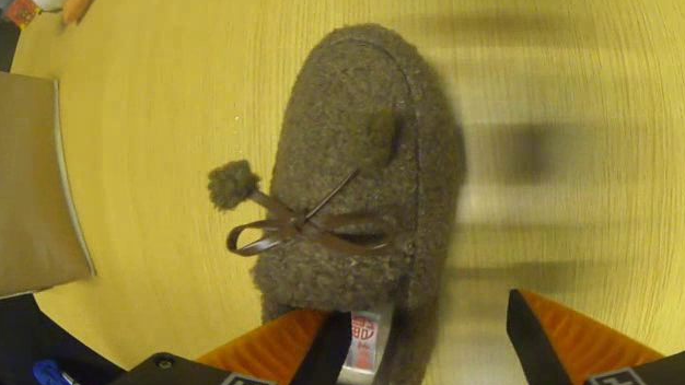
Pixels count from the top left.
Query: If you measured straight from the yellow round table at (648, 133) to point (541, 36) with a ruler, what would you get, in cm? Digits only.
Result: 9.6
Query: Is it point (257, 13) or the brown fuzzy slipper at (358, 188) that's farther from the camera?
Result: point (257, 13)
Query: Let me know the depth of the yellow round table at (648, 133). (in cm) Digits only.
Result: 15.3
